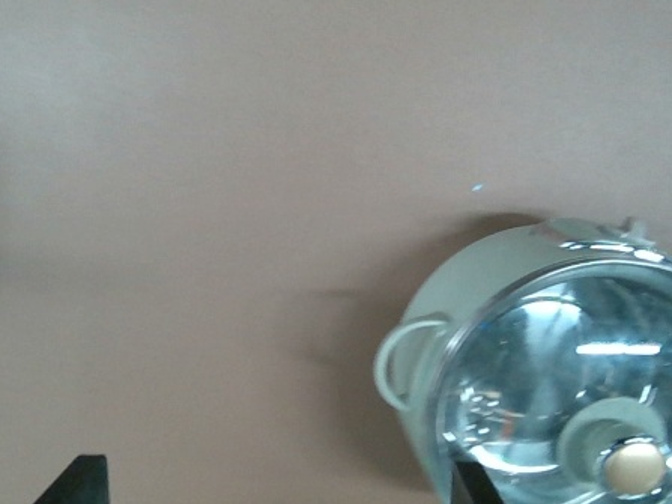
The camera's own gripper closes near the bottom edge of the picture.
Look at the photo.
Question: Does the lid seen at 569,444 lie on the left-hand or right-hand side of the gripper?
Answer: From what I can see, right.

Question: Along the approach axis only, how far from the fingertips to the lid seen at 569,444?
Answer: About 202 mm.

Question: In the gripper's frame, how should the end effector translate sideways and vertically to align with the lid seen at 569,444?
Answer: The gripper should go 171 mm to the right and 66 mm down.

